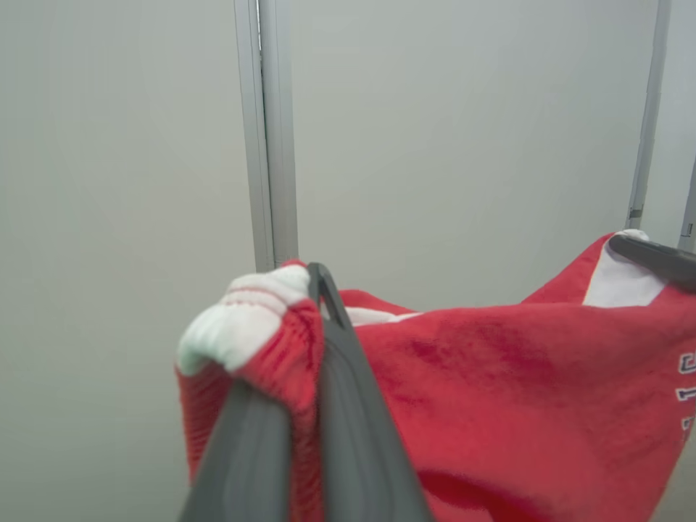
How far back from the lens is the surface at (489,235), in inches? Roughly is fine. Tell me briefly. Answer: The camera is separated from the surface at (489,235) by 29 in.
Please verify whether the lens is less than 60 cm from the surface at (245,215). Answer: yes
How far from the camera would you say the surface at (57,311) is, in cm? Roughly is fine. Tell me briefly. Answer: The surface at (57,311) has a depth from the camera of 38 cm.
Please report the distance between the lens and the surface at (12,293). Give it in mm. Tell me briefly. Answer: In this image, the depth of the surface at (12,293) is roughly 350 mm.
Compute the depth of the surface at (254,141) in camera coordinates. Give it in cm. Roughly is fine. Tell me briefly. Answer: Relative to the camera, the surface at (254,141) sits at a depth of 46 cm.
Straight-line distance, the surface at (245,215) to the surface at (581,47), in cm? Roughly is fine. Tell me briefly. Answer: The surface at (245,215) and the surface at (581,47) are 73 cm apart.
